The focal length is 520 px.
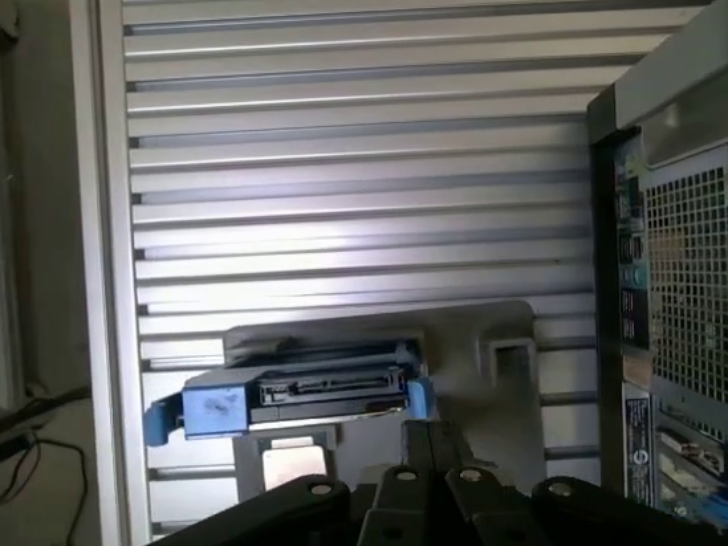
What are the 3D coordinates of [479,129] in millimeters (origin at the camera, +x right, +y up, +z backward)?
(81, 101, -363)

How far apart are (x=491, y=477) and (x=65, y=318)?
1339 millimetres

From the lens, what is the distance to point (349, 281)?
0.370 m

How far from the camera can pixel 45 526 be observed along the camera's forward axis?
1251 millimetres

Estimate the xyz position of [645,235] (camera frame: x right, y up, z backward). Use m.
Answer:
(0.169, 0.023, -0.305)

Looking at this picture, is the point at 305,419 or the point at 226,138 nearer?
the point at 305,419

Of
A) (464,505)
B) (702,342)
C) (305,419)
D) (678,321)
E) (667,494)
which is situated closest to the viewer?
(464,505)

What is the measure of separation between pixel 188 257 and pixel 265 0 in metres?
0.192

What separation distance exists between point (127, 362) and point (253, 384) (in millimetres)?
202

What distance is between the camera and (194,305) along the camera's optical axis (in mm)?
378

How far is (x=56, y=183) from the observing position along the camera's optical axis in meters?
1.235

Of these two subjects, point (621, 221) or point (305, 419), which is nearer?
point (305, 419)

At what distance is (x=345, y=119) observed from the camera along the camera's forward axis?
370mm

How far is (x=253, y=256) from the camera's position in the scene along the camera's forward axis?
0.375 meters

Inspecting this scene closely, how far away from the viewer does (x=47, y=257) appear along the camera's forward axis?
4.059ft

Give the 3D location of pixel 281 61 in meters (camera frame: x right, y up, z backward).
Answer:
(-0.058, 0.150, -0.373)

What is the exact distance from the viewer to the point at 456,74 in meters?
0.364

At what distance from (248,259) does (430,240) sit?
12.9 centimetres

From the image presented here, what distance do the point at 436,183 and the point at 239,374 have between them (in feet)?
0.642

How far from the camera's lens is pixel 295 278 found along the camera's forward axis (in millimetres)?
373

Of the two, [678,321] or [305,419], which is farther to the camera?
[678,321]

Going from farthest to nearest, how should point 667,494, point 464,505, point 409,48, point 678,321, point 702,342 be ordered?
point 409,48 → point 667,494 → point 678,321 → point 702,342 → point 464,505

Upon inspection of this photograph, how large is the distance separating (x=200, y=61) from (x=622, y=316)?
343 mm
